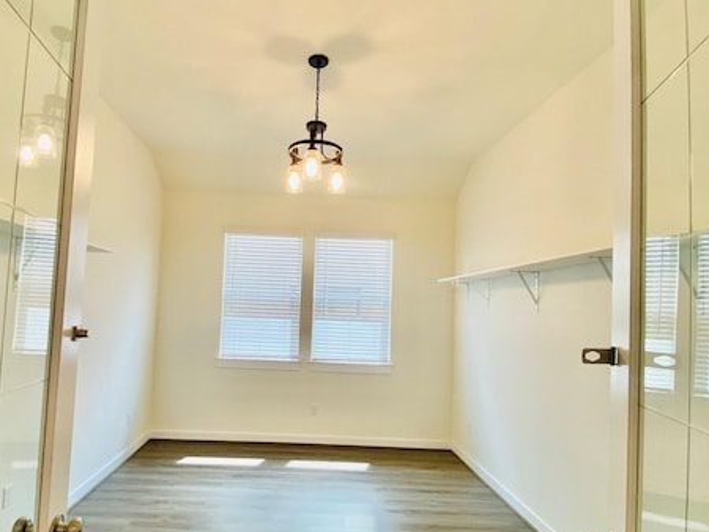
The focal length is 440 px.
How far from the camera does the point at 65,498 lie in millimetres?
976

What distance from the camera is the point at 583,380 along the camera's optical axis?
8.63 feet

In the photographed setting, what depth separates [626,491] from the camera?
1.06 m

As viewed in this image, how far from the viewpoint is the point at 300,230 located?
4.77m

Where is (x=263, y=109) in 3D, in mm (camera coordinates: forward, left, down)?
(3267, 681, -1141)

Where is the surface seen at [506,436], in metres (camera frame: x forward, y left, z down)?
(3.52, -1.15, 1.33)

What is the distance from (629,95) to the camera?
1.18 meters

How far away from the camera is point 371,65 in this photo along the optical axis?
2.72 metres

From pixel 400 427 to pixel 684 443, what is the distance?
3.85 metres

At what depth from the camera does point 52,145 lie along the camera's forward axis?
39.0 inches

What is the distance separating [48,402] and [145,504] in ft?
8.07

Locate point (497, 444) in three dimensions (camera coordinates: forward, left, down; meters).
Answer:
(3.67, -1.12, 1.45)

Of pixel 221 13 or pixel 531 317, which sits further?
pixel 531 317

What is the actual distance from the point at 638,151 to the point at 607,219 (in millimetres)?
1481

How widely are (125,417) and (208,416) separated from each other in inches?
37.1

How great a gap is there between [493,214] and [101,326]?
329cm

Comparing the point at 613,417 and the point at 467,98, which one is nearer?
the point at 613,417

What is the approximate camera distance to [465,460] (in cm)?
424

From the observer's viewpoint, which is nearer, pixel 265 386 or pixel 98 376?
pixel 98 376

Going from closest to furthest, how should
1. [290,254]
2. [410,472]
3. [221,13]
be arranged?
[221,13] → [410,472] → [290,254]

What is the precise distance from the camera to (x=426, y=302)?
484cm

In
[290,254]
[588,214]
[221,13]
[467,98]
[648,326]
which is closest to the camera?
[648,326]

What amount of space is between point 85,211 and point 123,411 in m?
3.17
